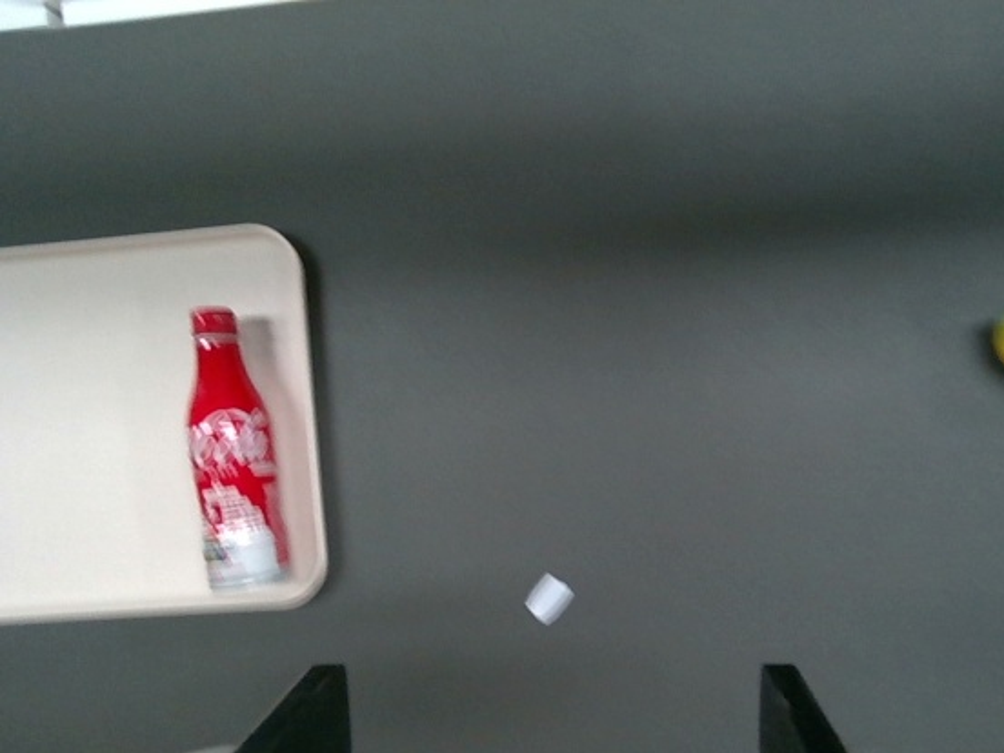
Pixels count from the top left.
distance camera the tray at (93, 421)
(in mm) about 517 mm
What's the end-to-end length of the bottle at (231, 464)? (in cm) about 19.5 cm
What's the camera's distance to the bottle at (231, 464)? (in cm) about 46.8 cm
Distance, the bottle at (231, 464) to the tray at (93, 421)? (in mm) about 141 mm
